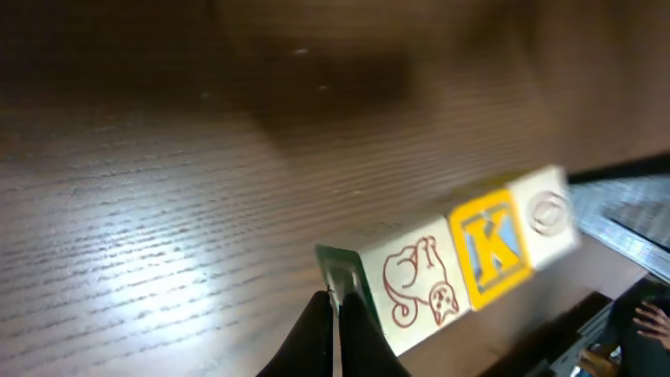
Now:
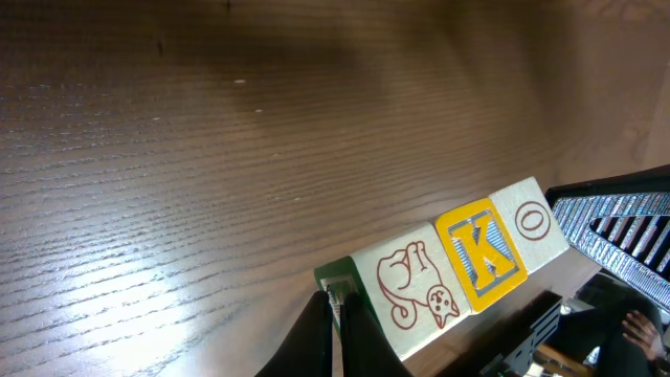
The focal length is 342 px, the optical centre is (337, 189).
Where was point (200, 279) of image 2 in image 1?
[246, 281]
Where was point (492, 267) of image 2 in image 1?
moved
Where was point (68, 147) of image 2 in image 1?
[101, 127]
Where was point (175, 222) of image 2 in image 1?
[221, 218]
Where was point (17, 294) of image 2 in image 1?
[45, 299]
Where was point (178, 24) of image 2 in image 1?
out of view
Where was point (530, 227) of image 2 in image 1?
moved
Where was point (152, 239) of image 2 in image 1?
[195, 237]
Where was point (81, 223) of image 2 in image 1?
[116, 218]
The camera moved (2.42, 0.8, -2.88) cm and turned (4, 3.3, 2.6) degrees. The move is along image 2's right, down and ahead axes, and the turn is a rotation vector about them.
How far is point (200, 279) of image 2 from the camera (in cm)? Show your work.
Match in image 1: (246, 281)
Lens distortion: small
Without the rotation = (246, 281) rotated by (-4, -3.3, -2.6) degrees = (227, 314)
Disparity in y = 314 - 279 = 35 px
Pixels from centre = 314 - 189 = 125 px
Depth = (focal length × move down - pixels from centre × move ahead) / disparity = (342 × 0.8 - 125 × (-2.88)) / 35 = (273.6 - (-360)) / 35 = 633.6 / 35 = 18.1 cm
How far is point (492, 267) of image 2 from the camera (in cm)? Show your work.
Match in image 1: it moved, so can't triangulate
Depth ≈ 10.2 cm
